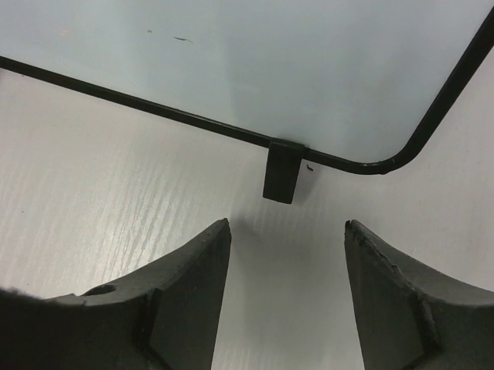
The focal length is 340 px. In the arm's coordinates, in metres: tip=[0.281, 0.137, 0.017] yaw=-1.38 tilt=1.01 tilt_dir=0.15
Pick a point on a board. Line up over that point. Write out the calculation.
Board: at (283, 173)
Spot straight below the gripper: (284, 226)
Gap right in the picture ≈ -0.002 m
Gap up in the picture ≈ 0.022 m
Picture right, in the arm's axes = (cos(yaw), sin(yaw)) = (cos(-1.38), sin(-1.38)) = (0.190, -0.982)
Picture up, in the arm's axes = (-sin(yaw), cos(yaw)) = (0.982, 0.190)
Move = gap right × picture right + gap up × picture up = -0.002 × (0.190, -0.982) + 0.022 × (0.982, 0.190) = (0.021, 0.006) m
Goal = tip + move = (0.281, 0.137) + (0.021, 0.006) = (0.302, 0.143) m
Length of the move = √(0.021² + 0.006²) = 0.022 m
Already lined up (within 0.02 m)? 0.022 ≥ 0.02, so no
